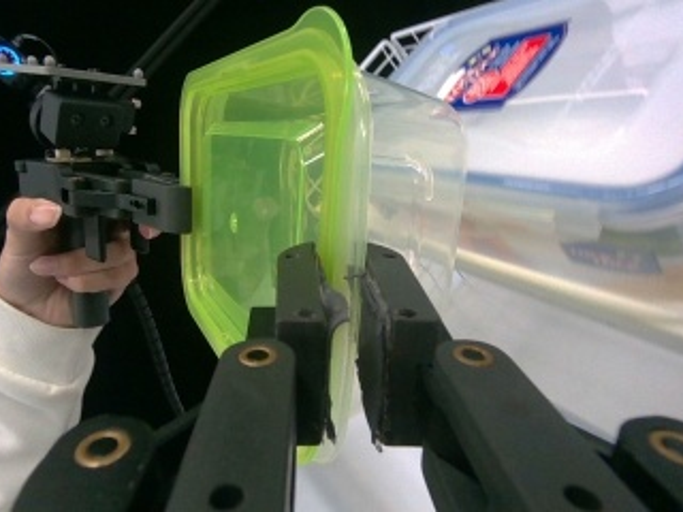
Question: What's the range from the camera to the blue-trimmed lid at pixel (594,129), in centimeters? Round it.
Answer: 16

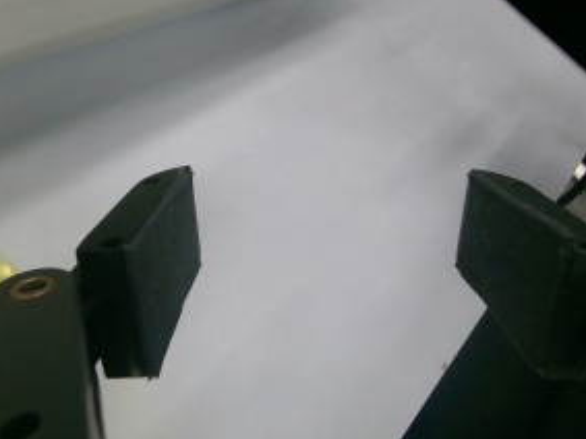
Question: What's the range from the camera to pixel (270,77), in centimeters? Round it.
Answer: 30

